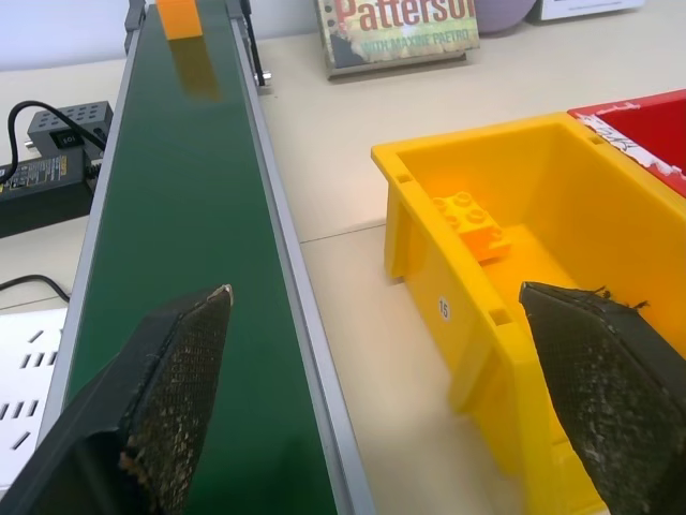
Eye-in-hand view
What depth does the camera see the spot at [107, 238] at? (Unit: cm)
19.3 centimeters.
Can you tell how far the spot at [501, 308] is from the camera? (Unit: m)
0.146 meters.
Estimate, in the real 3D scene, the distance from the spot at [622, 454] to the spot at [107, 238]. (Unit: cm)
20.2 centimeters.
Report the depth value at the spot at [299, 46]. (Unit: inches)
21.3 inches.
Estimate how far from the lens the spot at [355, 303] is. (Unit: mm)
247 millimeters.
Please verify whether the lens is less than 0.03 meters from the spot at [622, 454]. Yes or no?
No.
